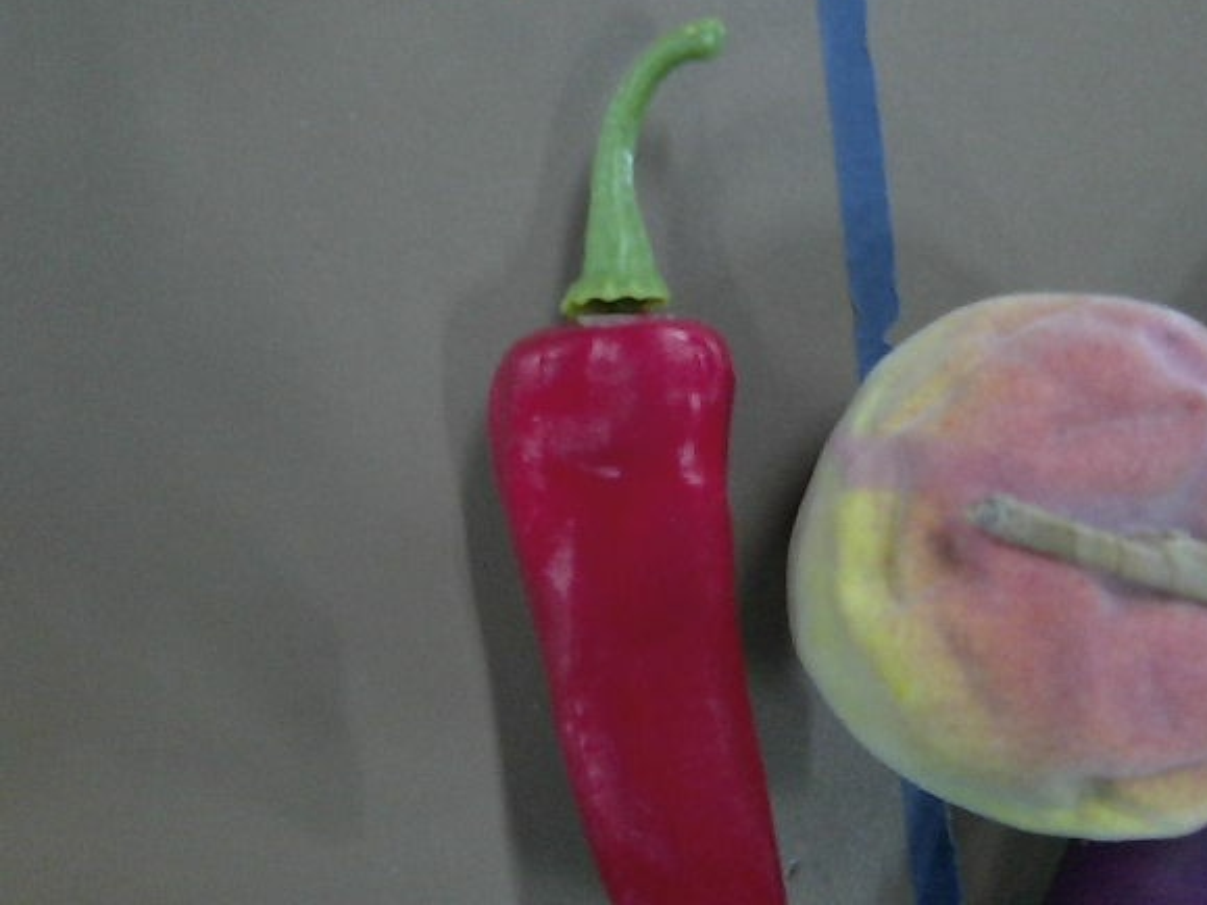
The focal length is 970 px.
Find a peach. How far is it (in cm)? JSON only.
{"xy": [1068, 701], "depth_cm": 12.2}
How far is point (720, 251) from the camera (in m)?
0.182
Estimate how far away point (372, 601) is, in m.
0.175
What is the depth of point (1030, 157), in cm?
18.9
